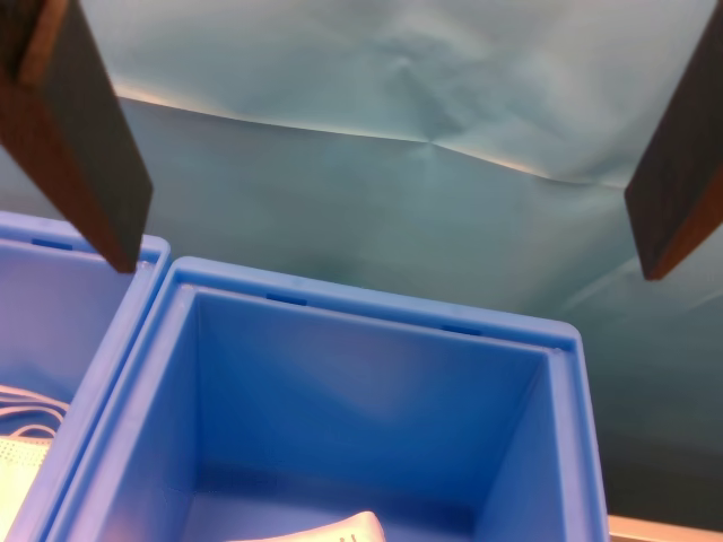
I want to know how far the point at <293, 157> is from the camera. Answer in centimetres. approx. 39.2cm
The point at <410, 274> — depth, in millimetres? approx. 446mm
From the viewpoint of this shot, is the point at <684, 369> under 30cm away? no
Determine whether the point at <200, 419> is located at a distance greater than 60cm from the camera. no
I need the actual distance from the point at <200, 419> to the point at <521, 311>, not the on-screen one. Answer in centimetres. approx. 23.7cm
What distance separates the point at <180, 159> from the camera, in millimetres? approx. 398mm
